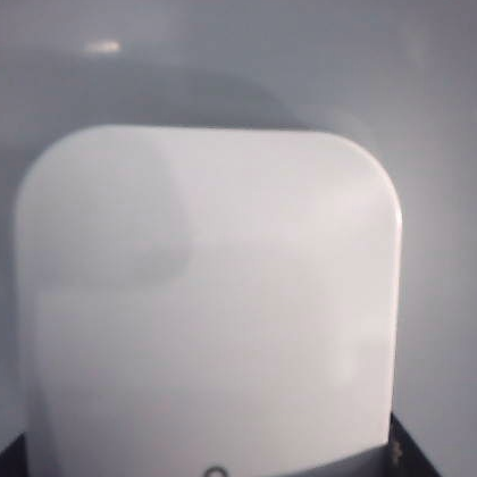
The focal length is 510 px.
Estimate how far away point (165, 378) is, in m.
0.08
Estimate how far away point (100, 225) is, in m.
0.08
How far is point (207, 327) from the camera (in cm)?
8.4
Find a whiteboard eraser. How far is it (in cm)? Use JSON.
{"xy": [208, 311], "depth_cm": 8.4}
